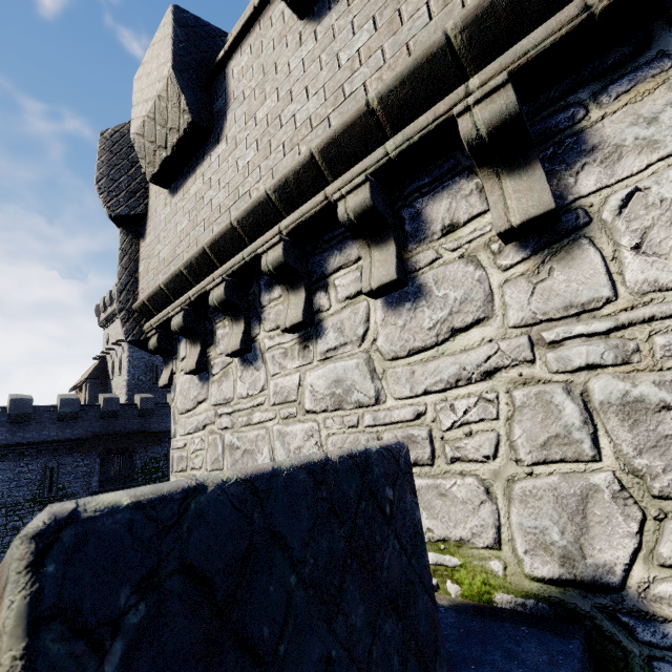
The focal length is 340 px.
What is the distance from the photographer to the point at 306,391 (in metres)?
3.11

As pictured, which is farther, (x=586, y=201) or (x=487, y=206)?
(x=487, y=206)

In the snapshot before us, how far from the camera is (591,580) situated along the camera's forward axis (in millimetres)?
1644

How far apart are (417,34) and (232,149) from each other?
7.66 feet

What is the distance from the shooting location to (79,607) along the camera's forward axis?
0.61 meters

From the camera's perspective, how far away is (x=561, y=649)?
4.91ft

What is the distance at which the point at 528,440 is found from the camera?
189 cm

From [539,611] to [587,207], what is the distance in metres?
2.18

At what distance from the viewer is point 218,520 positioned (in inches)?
32.8

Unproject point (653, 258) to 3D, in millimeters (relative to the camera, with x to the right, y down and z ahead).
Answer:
(1547, -376, 1637)

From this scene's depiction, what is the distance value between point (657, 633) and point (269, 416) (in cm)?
290

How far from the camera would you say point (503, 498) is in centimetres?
194

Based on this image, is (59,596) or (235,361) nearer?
(59,596)

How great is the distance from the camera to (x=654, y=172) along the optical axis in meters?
1.67

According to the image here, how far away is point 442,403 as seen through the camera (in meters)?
2.24

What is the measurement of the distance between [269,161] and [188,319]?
223 cm

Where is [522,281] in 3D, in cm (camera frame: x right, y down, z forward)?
(112, -32, 201)

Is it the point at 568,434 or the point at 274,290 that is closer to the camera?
the point at 568,434

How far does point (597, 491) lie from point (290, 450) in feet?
7.55

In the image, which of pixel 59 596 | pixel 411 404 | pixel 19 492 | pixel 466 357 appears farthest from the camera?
pixel 19 492

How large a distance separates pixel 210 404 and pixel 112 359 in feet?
148

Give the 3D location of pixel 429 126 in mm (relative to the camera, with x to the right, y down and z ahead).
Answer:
(623, -1388, 2227)

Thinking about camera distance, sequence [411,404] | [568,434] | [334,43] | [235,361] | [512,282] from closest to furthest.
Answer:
[568,434]
[512,282]
[411,404]
[334,43]
[235,361]
